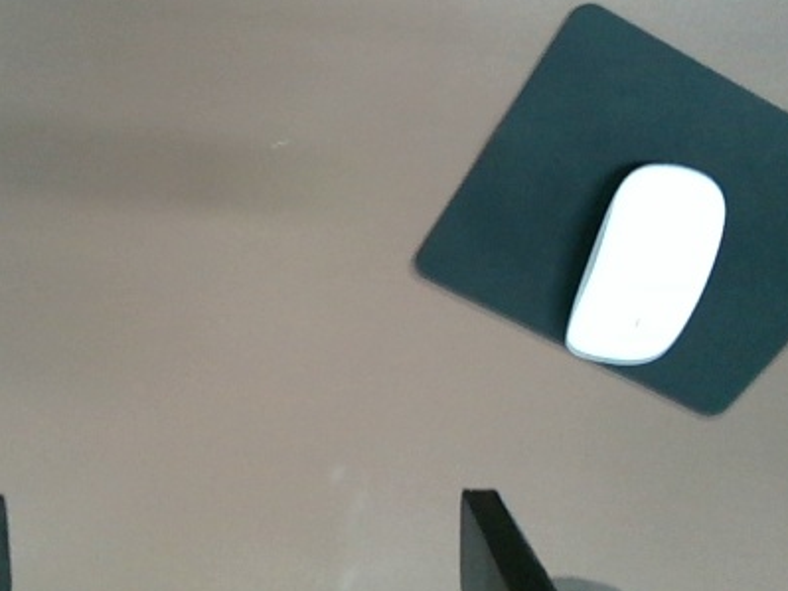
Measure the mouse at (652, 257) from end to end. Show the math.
Actual size ≈ 11.2 cm
Endpoints: (615, 364), (684, 167)
Size in pixels = √((684 − 615)² + (364 − 167)²) = 209 px
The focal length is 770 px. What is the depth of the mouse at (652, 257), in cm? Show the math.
Distance = focal length × actual size ÷ size in pixels = 770 × 11.2 ÷ 209 = 41.3 cm
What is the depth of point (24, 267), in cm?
43.1
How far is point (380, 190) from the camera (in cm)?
39.9
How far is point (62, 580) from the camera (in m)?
0.526
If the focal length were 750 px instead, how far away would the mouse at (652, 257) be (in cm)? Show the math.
Distance = focal length × actual size ÷ size in pixels = 750 × 11.2 ÷ 209 = 40.2 cm
